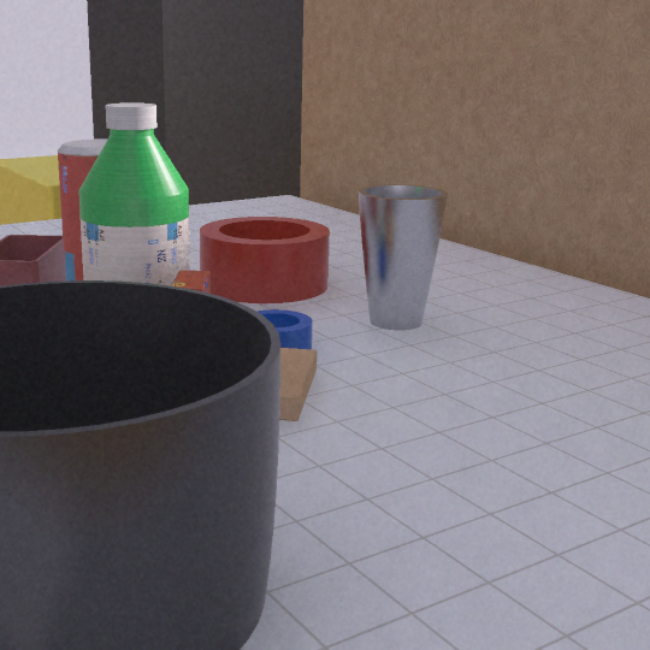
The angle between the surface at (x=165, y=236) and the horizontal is 90°.
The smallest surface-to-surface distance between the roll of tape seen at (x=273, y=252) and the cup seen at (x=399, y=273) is 6 centimetres.
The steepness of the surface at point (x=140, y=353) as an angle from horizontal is 89°.
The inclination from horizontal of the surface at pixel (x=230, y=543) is 88°.
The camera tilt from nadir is 72°.
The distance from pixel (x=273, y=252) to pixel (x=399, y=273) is 11 centimetres.
